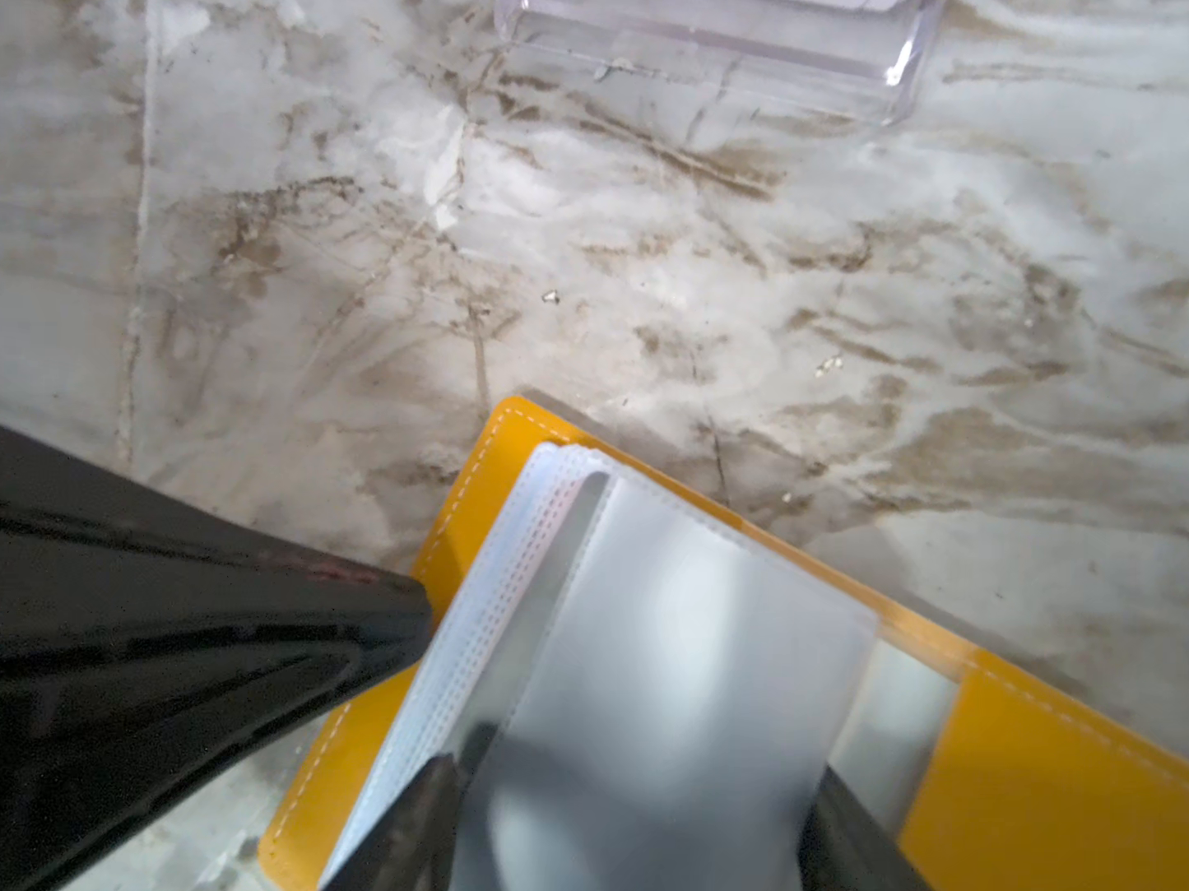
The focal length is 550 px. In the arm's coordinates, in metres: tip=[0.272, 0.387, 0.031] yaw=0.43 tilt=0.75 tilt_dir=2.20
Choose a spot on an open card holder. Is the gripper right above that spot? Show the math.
Open card holder: pixel (1086, 791)
Where the gripper would land: (618, 783)
Error right in the image: about 0.075 m
Error up in the image: about 0.000 m
Image right, in the arm's axes = (cos(yaw), sin(yaw)) = (cos(0.43), sin(0.43)) = (0.909, 0.417)
Image up, in the arm's axes = (-sin(yaw), cos(yaw)) = (-0.417, 0.909)
Move = error right * image right + error up * image up = 0.075 * (0.909, 0.417) + 0.000 * (-0.417, 0.909) = (0.068, 0.031) m
Goal = tip + move = (0.272, 0.387) + (0.068, 0.031) = (0.340, 0.418) m
Length of the move = sqrt(0.068^2 + 0.031^2) = 0.075 m
Lined up (within 0.02 m)? 0.075 >= 0.02, so no
